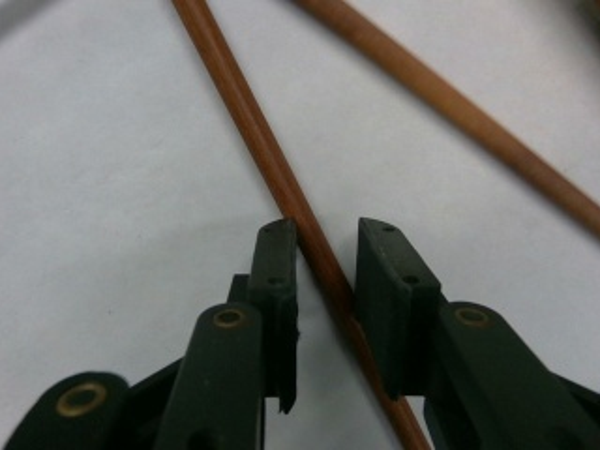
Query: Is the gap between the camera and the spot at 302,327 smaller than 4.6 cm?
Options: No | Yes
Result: No
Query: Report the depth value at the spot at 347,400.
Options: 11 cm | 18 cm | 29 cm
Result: 11 cm
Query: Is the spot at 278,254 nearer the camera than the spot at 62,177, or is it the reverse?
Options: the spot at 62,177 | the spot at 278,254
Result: the spot at 278,254
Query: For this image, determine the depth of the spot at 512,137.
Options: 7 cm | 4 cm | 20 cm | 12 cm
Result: 12 cm
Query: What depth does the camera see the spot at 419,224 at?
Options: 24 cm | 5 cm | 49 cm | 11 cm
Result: 11 cm
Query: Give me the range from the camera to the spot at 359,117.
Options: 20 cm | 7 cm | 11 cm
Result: 11 cm
